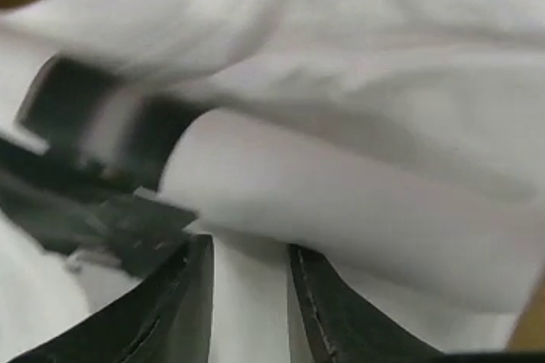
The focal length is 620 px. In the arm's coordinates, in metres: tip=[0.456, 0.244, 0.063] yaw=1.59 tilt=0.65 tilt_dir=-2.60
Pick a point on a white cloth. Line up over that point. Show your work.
White cloth: pixel (317, 3)
Spot straight below the gripper: (252, 242)
Gap right in the image ≈ 0.011 m
Gap up in the image ≈ 0.056 m
Image right, in the arm's axes = (cos(yaw), sin(yaw)) = (cos(1.59), sin(1.59)) = (-0.019, 1.000)
Image up, in the arm's axes = (-sin(yaw), cos(yaw)) = (-1.000, -0.019)
Move = gap right × image right + gap up × image up = 0.011 × (-0.019, 1.000) + 0.056 × (-1.000, -0.019) = (-0.056, 0.010) m
Target = tip + move = (0.456, 0.244) + (-0.056, 0.010) = (0.400, 0.254) m
Distance to move = √((-0.056)² + 0.010²) = 0.057 m
Already lined up (within 0.02 m)? 0.057 ≥ 0.02, so no
